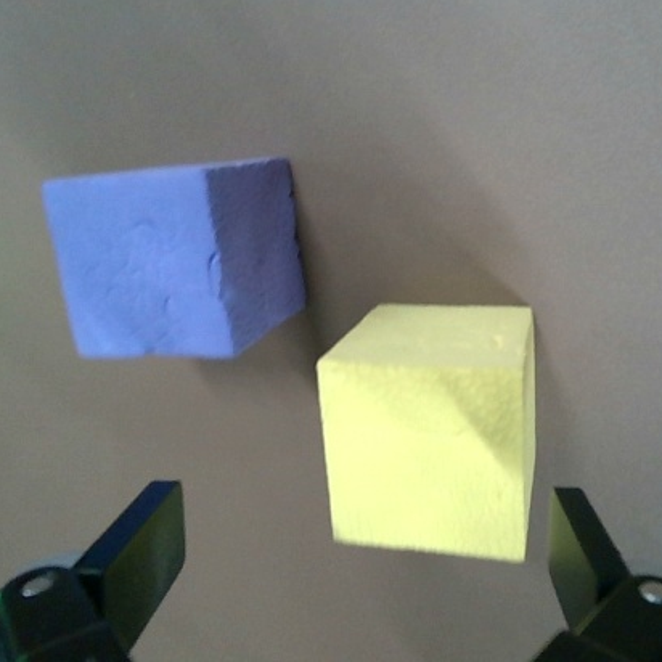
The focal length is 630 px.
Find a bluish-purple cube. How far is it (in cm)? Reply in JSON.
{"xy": [179, 259], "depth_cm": 18.5}
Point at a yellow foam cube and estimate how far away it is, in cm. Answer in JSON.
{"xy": [428, 384], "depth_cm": 17.1}
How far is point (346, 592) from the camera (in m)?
0.27
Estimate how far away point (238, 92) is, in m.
0.23
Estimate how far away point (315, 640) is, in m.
0.28
